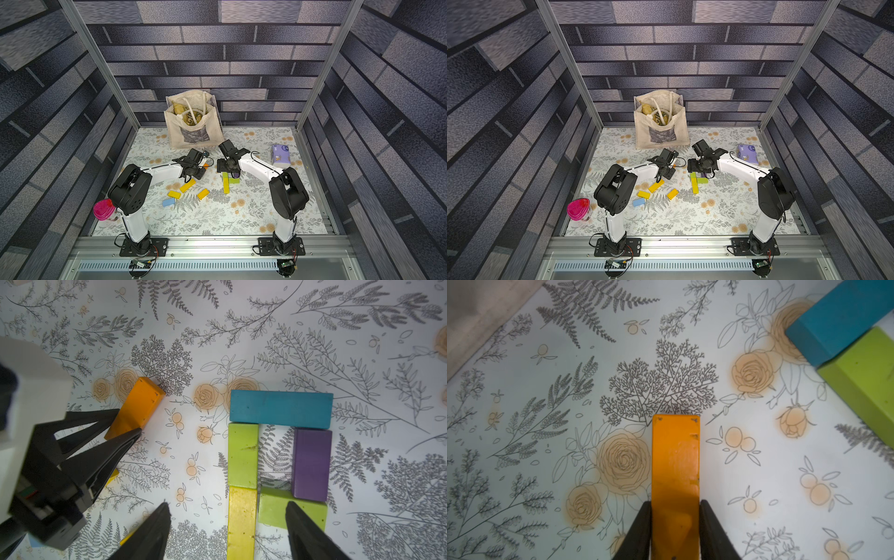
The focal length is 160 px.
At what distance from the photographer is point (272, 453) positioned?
16.3cm

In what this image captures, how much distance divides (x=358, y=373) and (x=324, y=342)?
1.57 inches

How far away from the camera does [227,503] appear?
0.584 ft

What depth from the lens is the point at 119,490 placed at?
8.40 inches

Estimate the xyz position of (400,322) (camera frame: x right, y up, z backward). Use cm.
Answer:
(14.6, 7.6, -13.0)

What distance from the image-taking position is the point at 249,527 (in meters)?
0.16

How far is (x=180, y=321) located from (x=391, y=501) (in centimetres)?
26.5

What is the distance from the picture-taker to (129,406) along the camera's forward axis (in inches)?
7.17

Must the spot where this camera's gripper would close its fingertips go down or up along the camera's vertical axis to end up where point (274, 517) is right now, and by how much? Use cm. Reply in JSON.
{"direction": "down", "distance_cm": 3.7}

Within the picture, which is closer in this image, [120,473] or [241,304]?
[241,304]

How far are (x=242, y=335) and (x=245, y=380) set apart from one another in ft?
0.14

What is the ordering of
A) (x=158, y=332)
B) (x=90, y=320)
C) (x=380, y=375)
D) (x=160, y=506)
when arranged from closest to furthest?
(x=160, y=506)
(x=380, y=375)
(x=158, y=332)
(x=90, y=320)

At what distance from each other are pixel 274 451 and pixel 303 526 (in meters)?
0.09

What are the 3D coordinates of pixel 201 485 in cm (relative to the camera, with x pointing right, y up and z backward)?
(-2.7, -7.0, -18.4)

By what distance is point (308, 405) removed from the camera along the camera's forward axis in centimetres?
13.8

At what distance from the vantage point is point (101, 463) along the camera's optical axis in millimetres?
137

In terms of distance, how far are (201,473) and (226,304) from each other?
17.2 cm

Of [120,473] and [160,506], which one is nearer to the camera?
[160,506]

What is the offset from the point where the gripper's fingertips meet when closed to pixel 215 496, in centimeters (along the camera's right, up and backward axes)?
(-1.2, -3.1, -8.6)

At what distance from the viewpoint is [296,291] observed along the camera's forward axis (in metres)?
0.15

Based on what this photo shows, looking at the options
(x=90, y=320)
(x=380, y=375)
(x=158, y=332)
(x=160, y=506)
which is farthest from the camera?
(x=90, y=320)

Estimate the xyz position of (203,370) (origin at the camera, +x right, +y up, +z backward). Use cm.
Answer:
(-2.5, 5.2, -17.3)

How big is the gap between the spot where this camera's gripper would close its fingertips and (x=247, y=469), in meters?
0.06

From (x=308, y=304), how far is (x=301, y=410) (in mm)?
92

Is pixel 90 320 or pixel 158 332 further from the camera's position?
pixel 90 320

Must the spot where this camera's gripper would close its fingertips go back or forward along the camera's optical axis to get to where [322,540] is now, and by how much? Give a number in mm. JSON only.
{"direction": "back", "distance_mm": 30}

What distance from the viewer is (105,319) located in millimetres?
198
